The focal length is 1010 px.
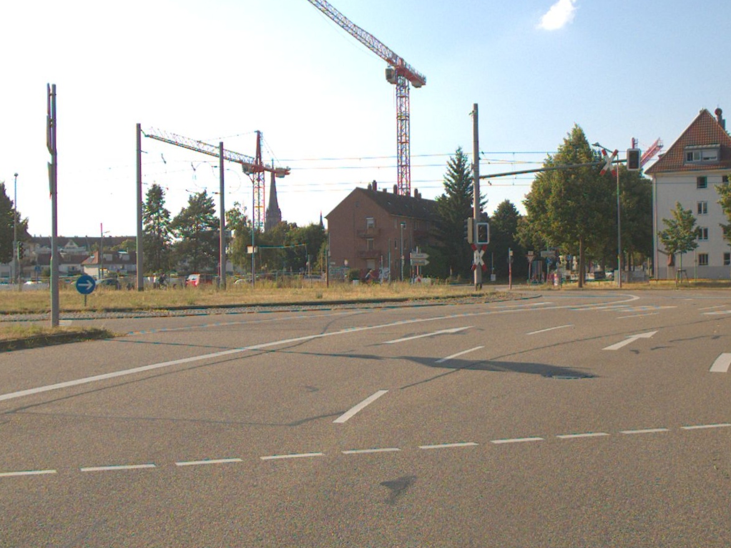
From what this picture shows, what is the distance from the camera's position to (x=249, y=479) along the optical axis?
739cm

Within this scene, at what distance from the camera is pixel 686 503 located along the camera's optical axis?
261 inches

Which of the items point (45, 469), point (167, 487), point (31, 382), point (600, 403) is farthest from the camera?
point (31, 382)

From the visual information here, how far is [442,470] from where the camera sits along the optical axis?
766 centimetres

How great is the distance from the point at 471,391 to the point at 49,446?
17.9ft

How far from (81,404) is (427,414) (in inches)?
155

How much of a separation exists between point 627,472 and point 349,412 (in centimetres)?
370

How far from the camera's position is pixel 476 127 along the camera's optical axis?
159 ft

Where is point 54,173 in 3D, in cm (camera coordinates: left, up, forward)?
(659, 204, 2148)

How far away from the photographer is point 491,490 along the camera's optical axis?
22.9 ft

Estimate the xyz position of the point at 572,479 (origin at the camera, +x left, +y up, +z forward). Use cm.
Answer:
(-150, -141, 727)

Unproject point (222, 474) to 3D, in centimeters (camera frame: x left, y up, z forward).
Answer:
(106, -142, 751)

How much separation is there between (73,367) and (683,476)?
10.5 meters

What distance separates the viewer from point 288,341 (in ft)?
66.9

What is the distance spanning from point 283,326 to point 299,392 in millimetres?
12354

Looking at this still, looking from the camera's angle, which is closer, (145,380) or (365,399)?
(365,399)

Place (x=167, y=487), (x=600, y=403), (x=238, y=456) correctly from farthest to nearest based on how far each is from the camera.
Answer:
(x=600, y=403), (x=238, y=456), (x=167, y=487)

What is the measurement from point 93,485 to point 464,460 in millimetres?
2859

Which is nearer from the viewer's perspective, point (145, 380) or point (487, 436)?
point (487, 436)

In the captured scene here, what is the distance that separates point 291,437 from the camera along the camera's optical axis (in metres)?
9.26

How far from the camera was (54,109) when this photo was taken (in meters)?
21.4

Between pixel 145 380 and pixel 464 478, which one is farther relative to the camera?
pixel 145 380

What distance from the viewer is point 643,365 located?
15308 millimetres
